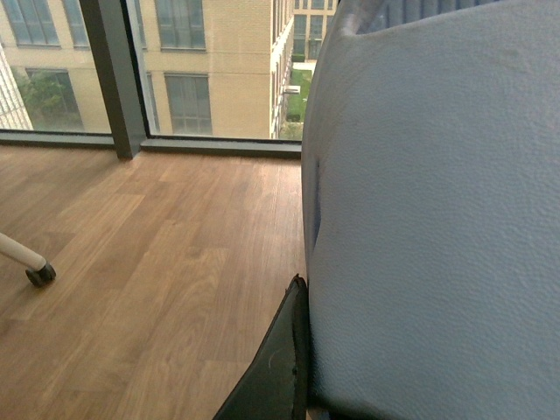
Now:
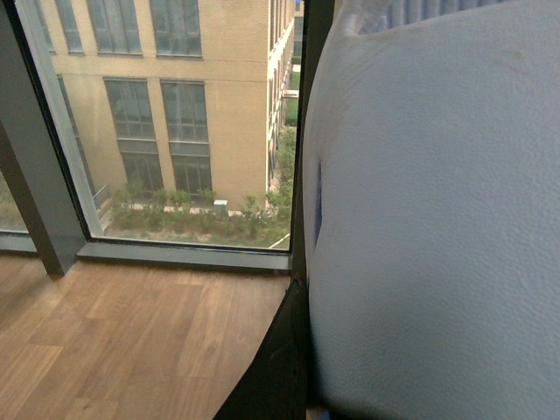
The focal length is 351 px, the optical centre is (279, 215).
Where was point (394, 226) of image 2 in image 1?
moved
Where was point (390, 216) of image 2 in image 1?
moved
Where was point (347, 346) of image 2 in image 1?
moved
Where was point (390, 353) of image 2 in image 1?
moved
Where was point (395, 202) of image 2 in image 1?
moved
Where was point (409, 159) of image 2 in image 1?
moved
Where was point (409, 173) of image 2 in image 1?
moved
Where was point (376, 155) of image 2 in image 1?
moved
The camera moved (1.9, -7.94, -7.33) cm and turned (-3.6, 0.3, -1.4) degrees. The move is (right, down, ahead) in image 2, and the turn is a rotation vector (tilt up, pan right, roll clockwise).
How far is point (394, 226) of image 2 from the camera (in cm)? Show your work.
Same point in image 1: it moved, so can't triangulate
Depth by eye ~ 6.4 cm
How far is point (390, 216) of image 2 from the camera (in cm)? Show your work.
Same point in image 1: it moved, so can't triangulate
Depth by eye ~ 6.4 cm
